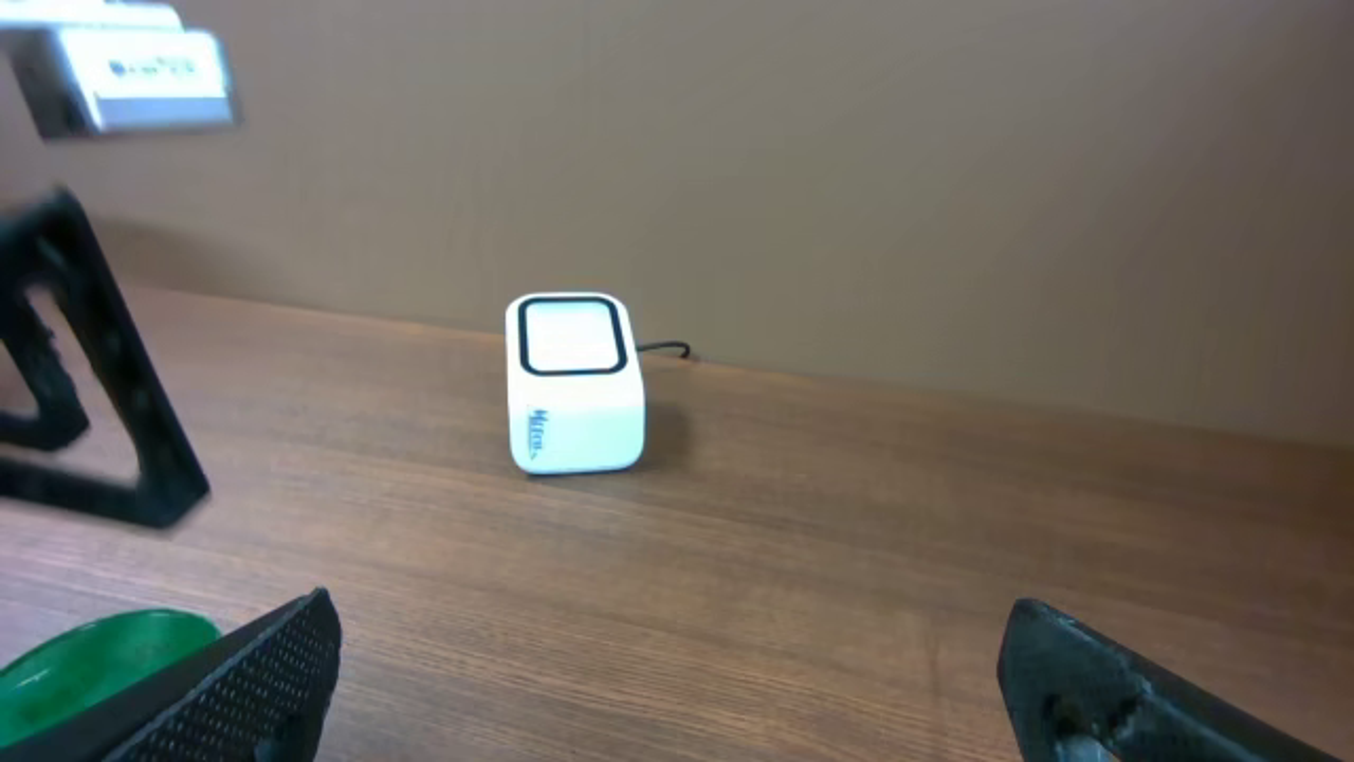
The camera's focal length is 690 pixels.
**In the real world, how wide is the white scanner near 576,384?**
8.7cm

**Camera distance of the white scanner near 576,384?**
44.7cm

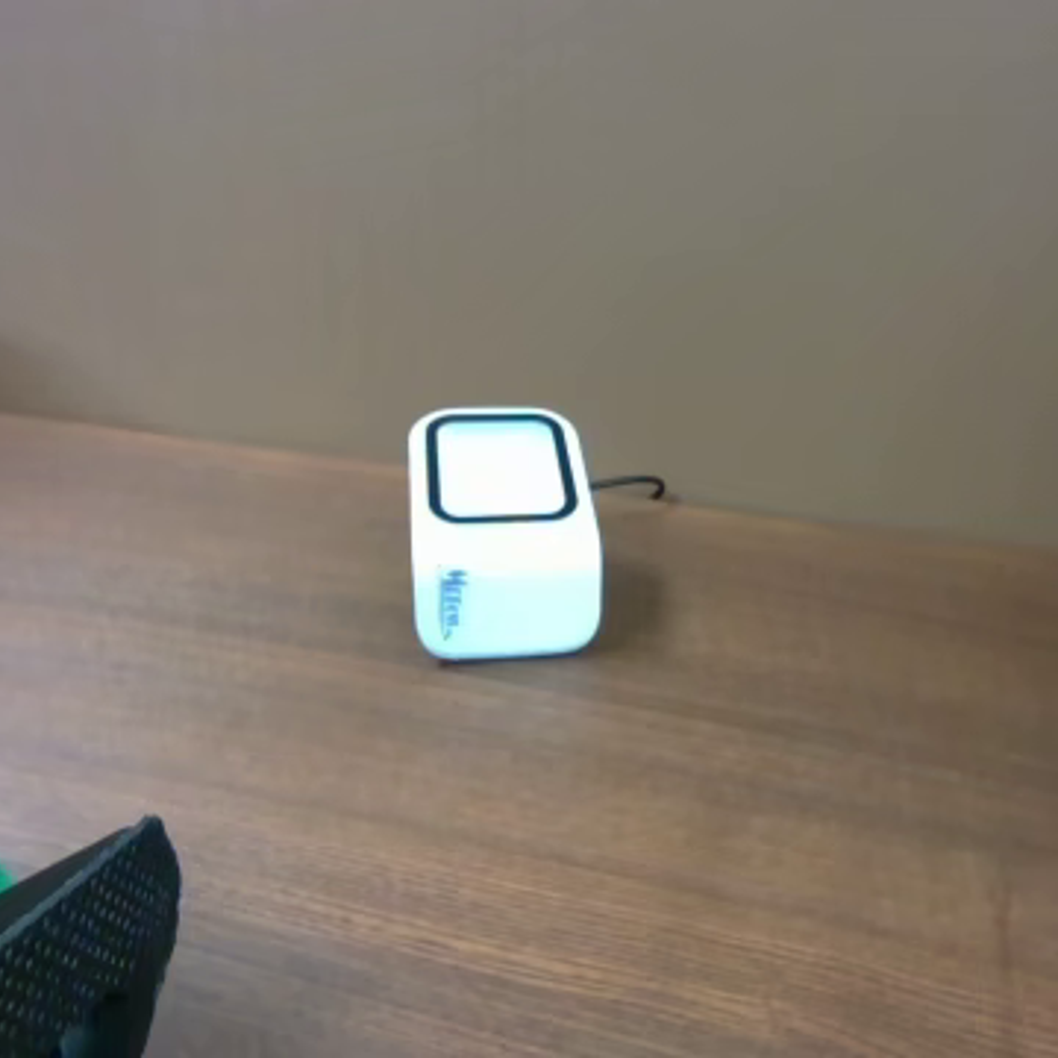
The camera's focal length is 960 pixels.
**Camera distance of the white scanner near 506,533?**
44.8cm

